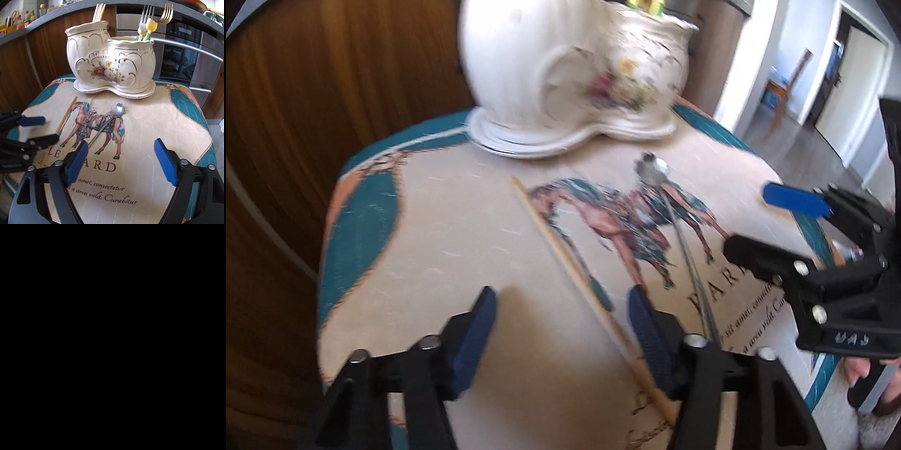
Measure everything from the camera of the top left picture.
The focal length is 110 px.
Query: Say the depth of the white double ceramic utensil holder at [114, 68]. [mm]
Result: 164 millimetres
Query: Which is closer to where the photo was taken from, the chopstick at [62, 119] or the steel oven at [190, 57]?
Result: The chopstick
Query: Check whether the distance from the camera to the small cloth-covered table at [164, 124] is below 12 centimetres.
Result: No
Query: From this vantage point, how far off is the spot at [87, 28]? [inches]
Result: 5.1 inches
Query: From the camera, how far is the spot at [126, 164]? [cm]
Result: 12.4 centimetres
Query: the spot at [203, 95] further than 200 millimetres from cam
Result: Yes
